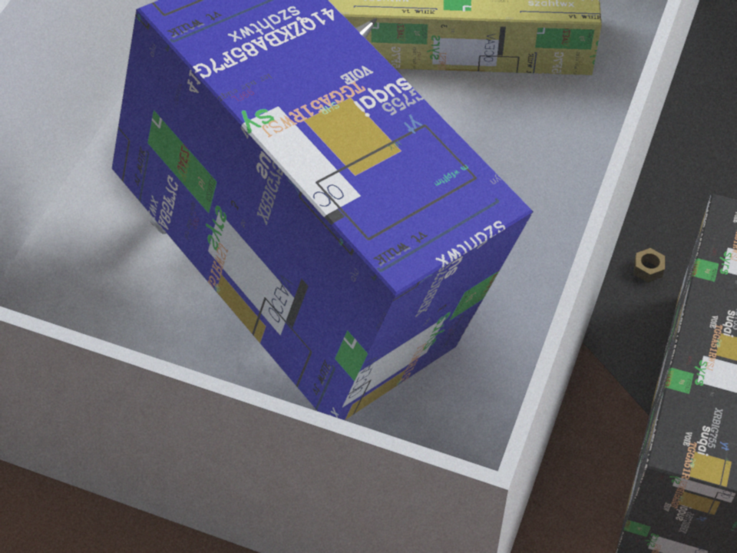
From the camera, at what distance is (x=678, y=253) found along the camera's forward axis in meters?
0.629

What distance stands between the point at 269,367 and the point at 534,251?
134 millimetres

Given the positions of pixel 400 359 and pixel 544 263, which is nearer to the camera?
pixel 400 359

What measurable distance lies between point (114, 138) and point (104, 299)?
0.096 metres

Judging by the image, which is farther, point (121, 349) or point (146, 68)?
point (146, 68)

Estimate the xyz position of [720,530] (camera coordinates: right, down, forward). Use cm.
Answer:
(12.9, 9.3, 50.1)

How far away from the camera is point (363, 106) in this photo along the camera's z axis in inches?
19.03

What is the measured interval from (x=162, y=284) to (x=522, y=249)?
0.165 metres

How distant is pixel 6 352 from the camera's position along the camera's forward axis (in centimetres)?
48.3

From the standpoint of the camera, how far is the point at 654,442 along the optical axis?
48.8 cm

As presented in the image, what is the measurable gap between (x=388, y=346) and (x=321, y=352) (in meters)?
0.028

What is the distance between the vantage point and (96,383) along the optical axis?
47.6cm

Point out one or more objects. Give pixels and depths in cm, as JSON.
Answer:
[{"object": "nut", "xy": [652, 259], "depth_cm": 62.4}]

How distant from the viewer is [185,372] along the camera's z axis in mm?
452

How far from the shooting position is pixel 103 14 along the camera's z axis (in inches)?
25.13

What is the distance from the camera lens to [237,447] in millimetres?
475

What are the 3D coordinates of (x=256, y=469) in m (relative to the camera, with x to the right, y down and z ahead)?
(-0.040, 0.068, 0.483)

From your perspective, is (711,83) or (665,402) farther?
(711,83)
